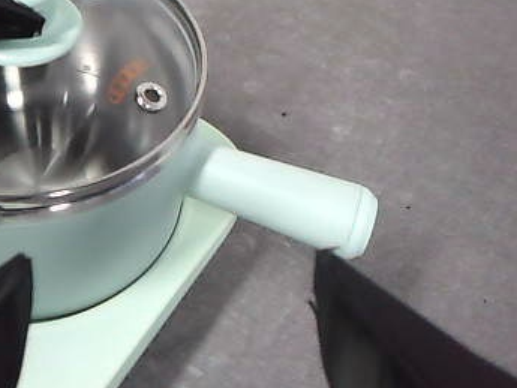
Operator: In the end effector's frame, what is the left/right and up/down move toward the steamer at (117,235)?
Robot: 0.9 inches to the left, 2.9 inches down.
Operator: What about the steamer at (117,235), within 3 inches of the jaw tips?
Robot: No.
